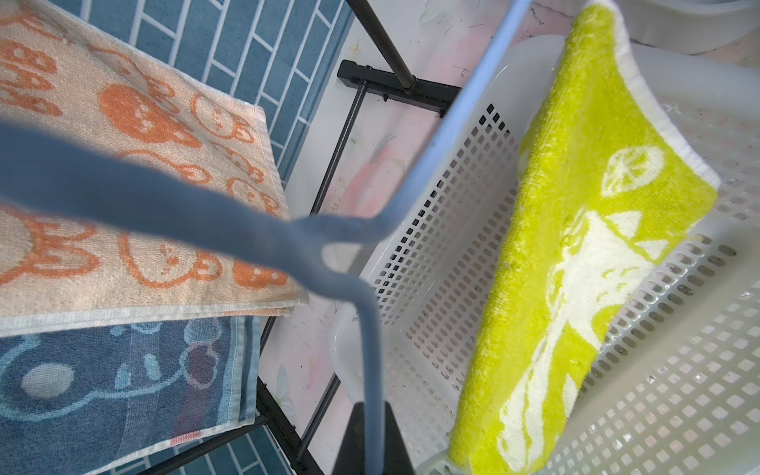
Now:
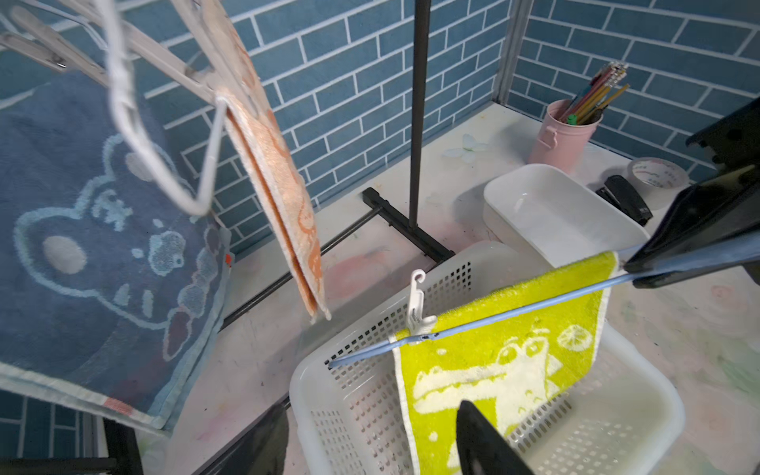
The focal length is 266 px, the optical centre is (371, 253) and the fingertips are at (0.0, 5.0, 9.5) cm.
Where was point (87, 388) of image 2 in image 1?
[145, 447]
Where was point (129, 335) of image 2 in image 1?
[146, 405]
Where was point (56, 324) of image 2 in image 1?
[67, 446]
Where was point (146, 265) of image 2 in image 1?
[134, 334]
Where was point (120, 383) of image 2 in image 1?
[175, 425]
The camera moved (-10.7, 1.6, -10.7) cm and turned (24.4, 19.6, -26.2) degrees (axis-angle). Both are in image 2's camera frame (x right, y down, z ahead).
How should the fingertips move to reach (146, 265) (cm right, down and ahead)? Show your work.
Same point in image 1: (134, 334)
Lens distortion: small
Corrected for the turn = (134, 334) rotated by (-24.4, -19.6, 26.2) degrees = (-278, 318)
Parallax in x = -278 - 146 = -424 px
Pixels from centre = -278 - 371 = -649 px
Depth = (focal length * move right - pixels from centre * move ahead) / parallax = (266 * (-10.7) - (-649) * (-10.7)) / (-424) = (-2846.2 - 6944.3) / (-424) = -9790.5 / (-424) = 23.1 cm
Right of the camera = (x - centre x) * depth / focal length = (146 - 371) * 23.1 / 266 = -19.5 cm
Down from the camera = (y - centre y) * depth / focal length = (265 - 253) * 23.1 / 266 = 1.0 cm
From the fingertips = (right, down, depth) - fingertips = (-19.5, 1.0, 23.1) - (0.0, 5.0, 9.5) = (-19.5, -4.0, 13.6) cm
Would the fingertips close on that exact spot? no
